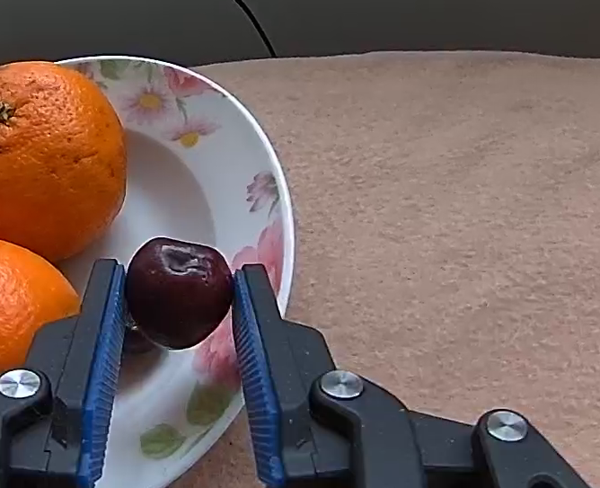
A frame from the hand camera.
Which one is closer up, pixel (341, 469) or pixel (196, 148)? Answer in JSON.
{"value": "pixel (341, 469)"}
Give an estimate of the distance between pixel (416, 164) and pixel (196, 148). In inches, please. Answer in JSON.
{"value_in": 3.0}
Find the distance between pixel (86, 4) and the camera. In inches, please. Answer in JSON.
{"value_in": 13.8}
